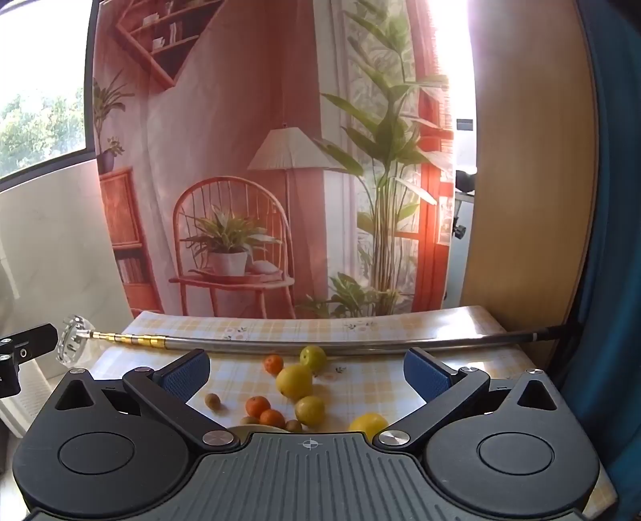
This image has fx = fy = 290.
* **depth reading for the surface at [426, 481]:** 1.7 in
* **camera range to the surface at [261, 152]:** 31.8 in
* **the surface at [231, 307] camera depth:** 41.5 in
* **the surface at [268, 261] observed depth:** 37.9 in
* **estimated depth of the surface at [84, 95]:** 37.6 in
* **closer to camera (the surface at [216, 73] vs the surface at [392, 39]):** the surface at [392, 39]
* **Euclidean distance the surface at [426, 481] to the surface at [268, 261]:** 36.8 in
